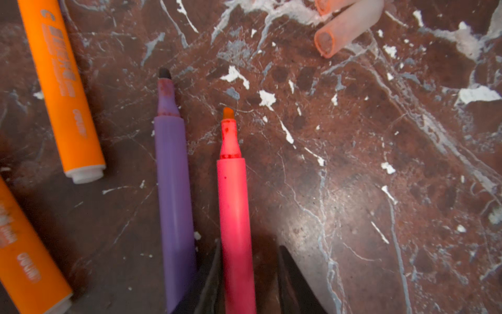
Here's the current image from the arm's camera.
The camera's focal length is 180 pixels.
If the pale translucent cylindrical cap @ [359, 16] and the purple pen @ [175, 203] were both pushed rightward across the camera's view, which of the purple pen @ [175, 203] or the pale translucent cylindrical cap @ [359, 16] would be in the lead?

The pale translucent cylindrical cap

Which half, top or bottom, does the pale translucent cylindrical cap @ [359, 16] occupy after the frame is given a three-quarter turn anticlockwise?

Bottom

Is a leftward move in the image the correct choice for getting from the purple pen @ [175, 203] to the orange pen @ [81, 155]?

Yes

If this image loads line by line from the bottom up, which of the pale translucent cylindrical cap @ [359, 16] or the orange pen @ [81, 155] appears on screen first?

The orange pen

